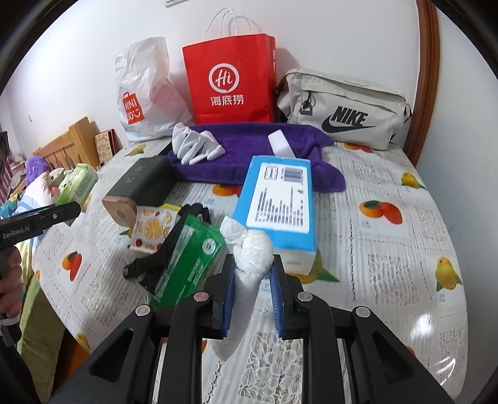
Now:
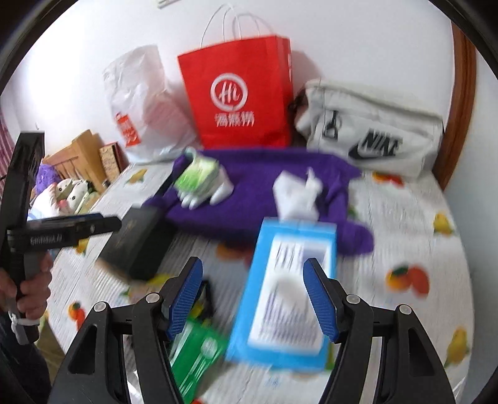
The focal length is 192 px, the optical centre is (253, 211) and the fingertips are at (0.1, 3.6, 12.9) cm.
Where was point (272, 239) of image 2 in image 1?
[260, 164]
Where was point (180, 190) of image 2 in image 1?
[180, 151]
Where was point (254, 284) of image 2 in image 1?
[247, 191]
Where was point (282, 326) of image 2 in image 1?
[273, 213]
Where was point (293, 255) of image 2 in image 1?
[277, 173]
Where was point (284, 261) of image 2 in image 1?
[271, 176]
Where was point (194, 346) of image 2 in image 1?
[194, 247]
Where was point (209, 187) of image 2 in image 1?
[205, 149]
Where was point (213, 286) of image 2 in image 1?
[211, 212]
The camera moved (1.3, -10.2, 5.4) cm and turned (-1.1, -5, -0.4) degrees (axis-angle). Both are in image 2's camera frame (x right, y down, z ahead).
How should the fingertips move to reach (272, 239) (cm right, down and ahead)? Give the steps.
In image 1: (260, 164)
Lens distortion: small
With the camera's turn undone = (260, 164) rotated by (1.1, 5, 0.4) degrees = (277, 160)
Shift in y = 160 - 239 = -79 px
Pixels from centre = 160 - 211 = -51 px
Depth = (focal length * move down - pixels from centre * move ahead) / shift = (192 * (-10.2) - (-51) * 5.4) / (-79) = (-1958.4 - (-275.4)) / (-79) = -1683 / (-79) = 21.3 cm
Right of the camera = (x - centre x) * depth / focal length = (272 - 253) * 21.3 / 192 = 2.1 cm
Down from the camera = (y - centre y) * depth / focal length = (239 - 211) * 21.3 / 192 = 3.1 cm
Offset = (right, down, depth) - fingertips = (2.1, 3.1, 21.3) - (0.1, 3.6, 12.9) = (2.0, -0.5, 8.4) cm
Between the fingers? no
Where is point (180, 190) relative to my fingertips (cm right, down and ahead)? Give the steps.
In image 1: (180, 151)
Lens distortion: too large to triangulate
Depth: about 32.1 cm
Right of the camera: about -12.8 cm
Down from the camera: about -3.7 cm
Offset = (right, down, depth) - fingertips = (-12.8, -3.7, 32.1) - (0.1, 3.6, 12.9) = (-12.9, -7.3, 19.2) cm
Between the fingers? no
